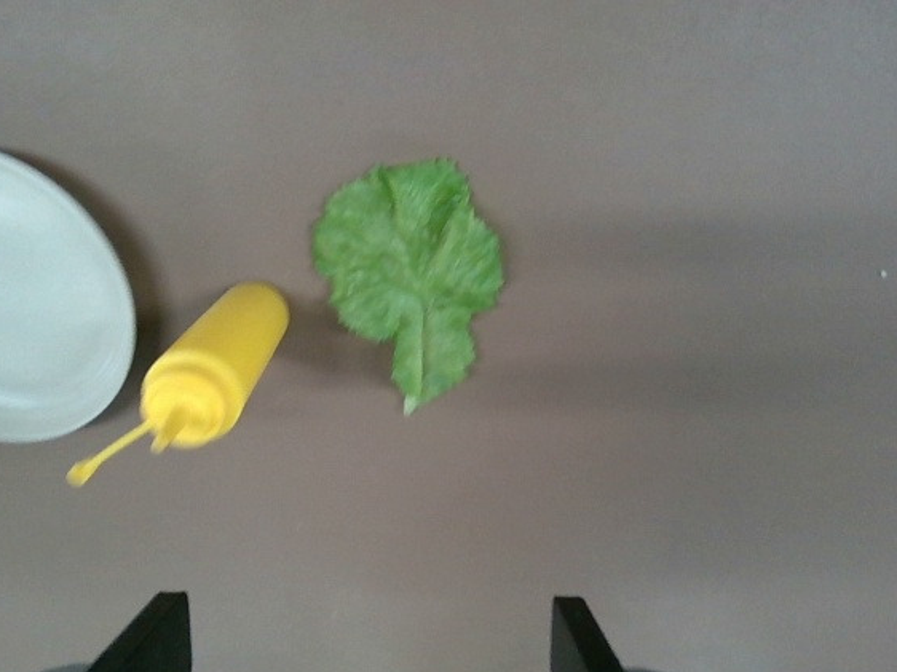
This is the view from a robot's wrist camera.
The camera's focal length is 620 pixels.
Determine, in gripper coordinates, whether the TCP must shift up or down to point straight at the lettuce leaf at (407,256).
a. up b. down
a

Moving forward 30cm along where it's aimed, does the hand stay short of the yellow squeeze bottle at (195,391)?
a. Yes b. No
b

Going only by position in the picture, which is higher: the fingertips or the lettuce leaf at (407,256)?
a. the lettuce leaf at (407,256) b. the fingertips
a

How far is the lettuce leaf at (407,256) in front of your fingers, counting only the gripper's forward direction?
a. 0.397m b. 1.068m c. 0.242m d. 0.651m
c

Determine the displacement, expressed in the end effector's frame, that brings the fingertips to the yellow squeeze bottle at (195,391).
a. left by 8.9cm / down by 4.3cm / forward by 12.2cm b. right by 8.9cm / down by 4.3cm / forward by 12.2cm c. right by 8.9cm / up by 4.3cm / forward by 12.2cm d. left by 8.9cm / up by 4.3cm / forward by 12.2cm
d

